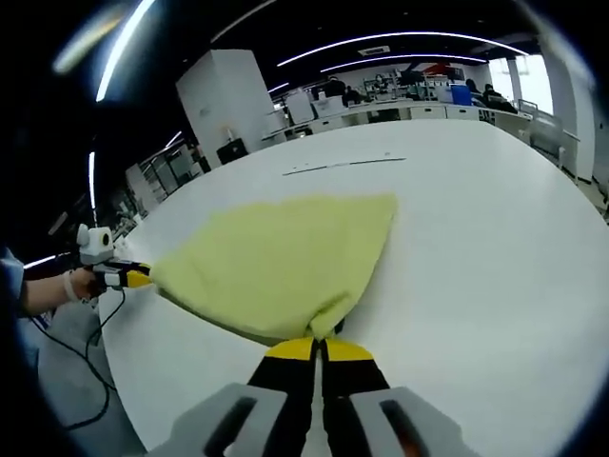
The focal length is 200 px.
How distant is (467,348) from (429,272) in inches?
2.90

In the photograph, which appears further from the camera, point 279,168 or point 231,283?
point 279,168

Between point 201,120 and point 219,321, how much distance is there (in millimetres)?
3392

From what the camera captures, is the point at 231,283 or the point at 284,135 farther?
the point at 284,135

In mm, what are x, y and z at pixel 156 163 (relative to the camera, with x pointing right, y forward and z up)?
(-4442, 4004, 2209)

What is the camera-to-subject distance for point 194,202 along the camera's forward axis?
2.108ft

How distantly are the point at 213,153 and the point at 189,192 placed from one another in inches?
89.68

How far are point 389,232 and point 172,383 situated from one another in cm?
27.5

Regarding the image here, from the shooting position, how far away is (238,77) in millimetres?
2144

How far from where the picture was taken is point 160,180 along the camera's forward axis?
4.176m

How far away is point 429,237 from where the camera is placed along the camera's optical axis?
0.177 m

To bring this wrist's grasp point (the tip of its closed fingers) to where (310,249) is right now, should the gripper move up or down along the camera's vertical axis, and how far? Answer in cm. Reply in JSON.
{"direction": "up", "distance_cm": 4.8}

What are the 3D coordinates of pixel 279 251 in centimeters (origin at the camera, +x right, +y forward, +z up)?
(-3.5, 19.4, -1.0)

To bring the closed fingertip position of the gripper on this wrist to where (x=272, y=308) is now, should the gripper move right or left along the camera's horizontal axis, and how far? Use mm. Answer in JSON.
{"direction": "left", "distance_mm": 43}

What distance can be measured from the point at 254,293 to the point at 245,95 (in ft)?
10.839

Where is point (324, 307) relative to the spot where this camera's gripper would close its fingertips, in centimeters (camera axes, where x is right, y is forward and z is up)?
(-0.4, 0.1, 1.1)

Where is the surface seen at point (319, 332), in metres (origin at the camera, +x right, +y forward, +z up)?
(0.003, 0.115, -0.056)

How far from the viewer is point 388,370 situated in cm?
9.9

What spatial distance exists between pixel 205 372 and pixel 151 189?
19.800 ft

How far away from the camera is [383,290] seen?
0.150m

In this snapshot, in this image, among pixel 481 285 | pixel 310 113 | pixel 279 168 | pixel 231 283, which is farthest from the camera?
pixel 310 113

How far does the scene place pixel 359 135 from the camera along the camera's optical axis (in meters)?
0.599

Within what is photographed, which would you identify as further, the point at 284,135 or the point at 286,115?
the point at 284,135

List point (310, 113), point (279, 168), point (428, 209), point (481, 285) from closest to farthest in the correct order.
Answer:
point (481, 285), point (428, 209), point (279, 168), point (310, 113)

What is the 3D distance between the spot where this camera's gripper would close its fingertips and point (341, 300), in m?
0.017

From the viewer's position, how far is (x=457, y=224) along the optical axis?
0.579ft

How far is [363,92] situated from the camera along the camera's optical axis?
14.327 feet
